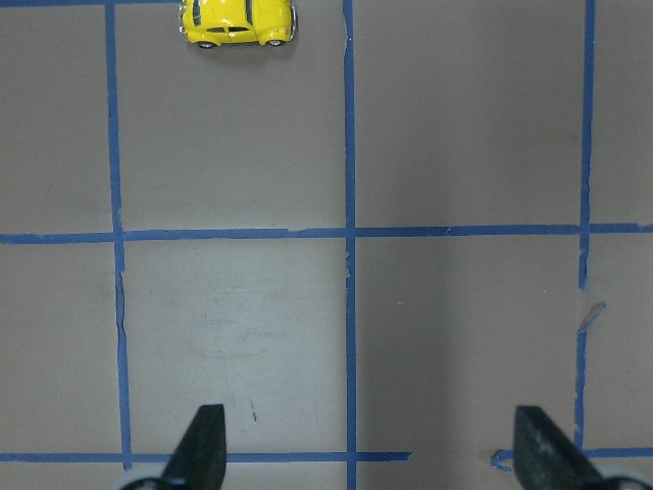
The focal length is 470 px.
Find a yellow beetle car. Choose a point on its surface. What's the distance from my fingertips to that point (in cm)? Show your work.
Where the fingertips would meet: pixel (365, 416), depth ≈ 16.0 cm
Yellow beetle car: pixel (209, 22), depth ≈ 45.3 cm
Forward = object depth - fingertip depth = 45.3 - 16.0 = 29.3 cm
Right of the fingertips ≈ -12.8 cm
Down from the fingertips ≈ -27.1 cm
Total distance = sqrt(forward^2 + right^2 + down^2) = sqrt(29.3^2 + (-12.8)^2 + (-27.1)^2) = 41.9 cm
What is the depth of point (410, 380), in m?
0.501
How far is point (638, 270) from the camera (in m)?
0.493
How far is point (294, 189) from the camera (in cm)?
49.0
